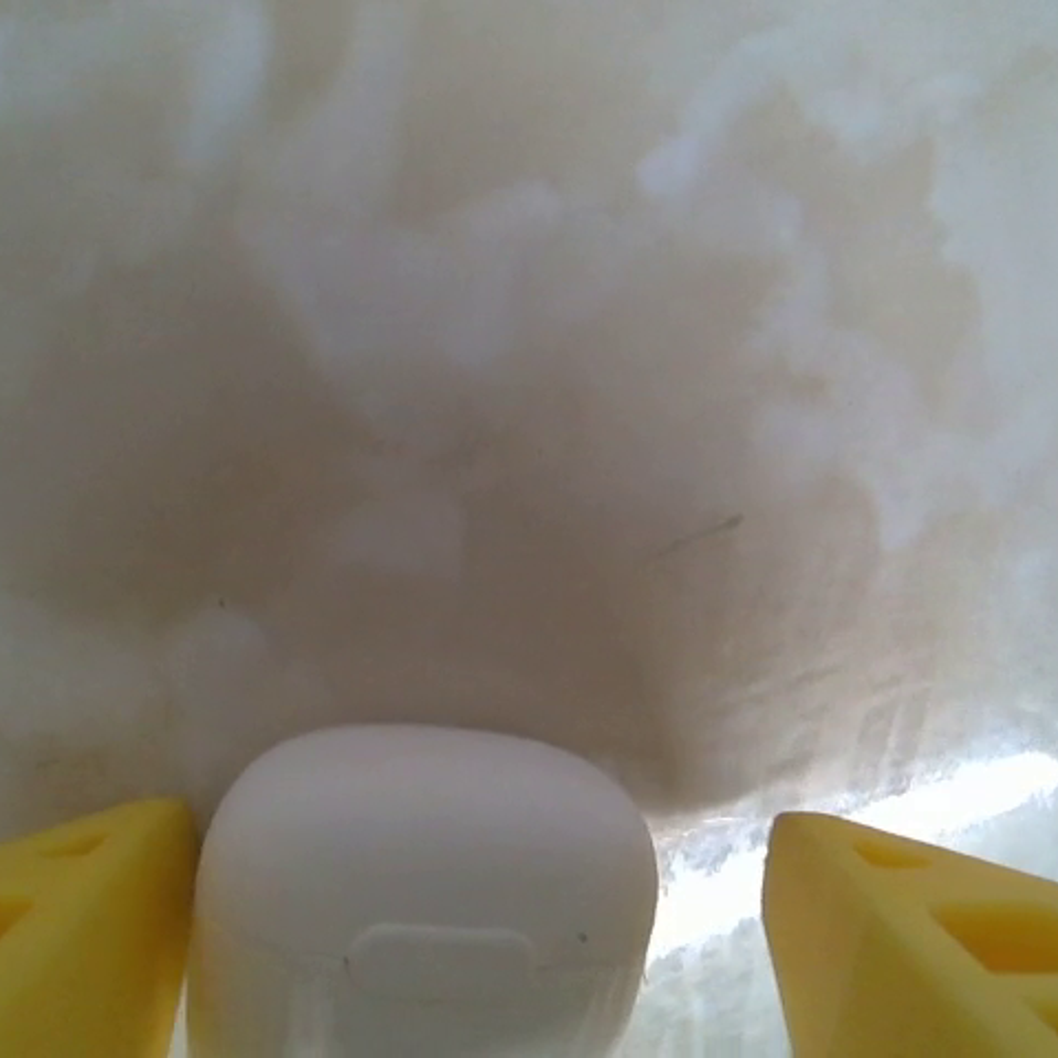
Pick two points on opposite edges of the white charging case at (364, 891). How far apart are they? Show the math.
True span ≈ 4.2 cm
Opposite edges: (197, 891), (657, 891)
Span in the image = 657 - 197 = 460 px
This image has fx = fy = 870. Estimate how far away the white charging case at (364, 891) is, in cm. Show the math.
Distance = focal length * true span / span in the image = 870 * 4.2 / 460 = 7.9 cm
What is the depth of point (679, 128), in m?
0.086
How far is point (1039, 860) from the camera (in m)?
0.110
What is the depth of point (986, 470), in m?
0.098
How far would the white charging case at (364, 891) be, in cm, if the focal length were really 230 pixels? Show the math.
Distance = focal length * true span / span in the image = 230 * 4.2 / 460 = 2.1 cm
